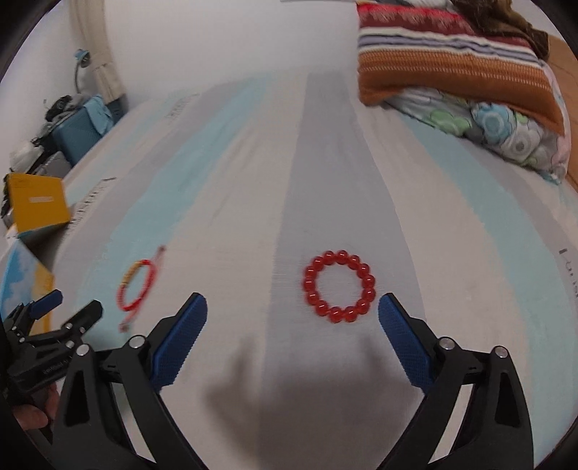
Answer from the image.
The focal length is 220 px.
(1) Using depth, how far is the surface at (396, 158) from the surface at (189, 132)?
A. 54.6 centimetres
B. 84.7 centimetres
C. 131.4 centimetres
Solution: A
(2) Estimate how far from the lens the surface at (396, 158) is.
A. 18.6 centimetres
B. 36.9 centimetres
Solution: B
(3) What depth would a depth sensor at the camera report for the surface at (273, 137)?
A. 45.1 centimetres
B. 5.1 centimetres
C. 10.6 centimetres
D. 21.9 centimetres
Solution: A
(4) Depth check: which is nearer the camera, the surface at (313, 240) or the surface at (189, 132)?
A. the surface at (313, 240)
B. the surface at (189, 132)
Solution: A
